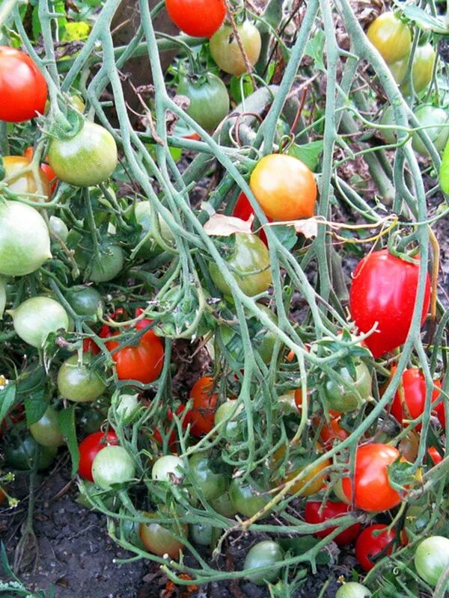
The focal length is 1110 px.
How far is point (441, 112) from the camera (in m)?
0.922
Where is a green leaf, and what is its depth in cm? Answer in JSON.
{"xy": [69, 434], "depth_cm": 86.8}
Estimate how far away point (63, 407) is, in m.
0.899
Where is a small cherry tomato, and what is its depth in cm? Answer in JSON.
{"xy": [333, 515], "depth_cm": 89.0}
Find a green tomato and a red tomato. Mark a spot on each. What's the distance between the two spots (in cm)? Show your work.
Green tomato: at (84, 156), depth: about 72.8 cm
Red tomato: at (385, 300), depth: about 75.5 cm
Offset across the image: about 22.3 cm
Depth offset = 75.5 - 72.8 = 2.7 cm
Total distance = sqrt(offset across the image^2 + depth offset^2) = sqrt(22.3^2 + 2.7^2) = 22.5 cm
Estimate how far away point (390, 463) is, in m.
0.780
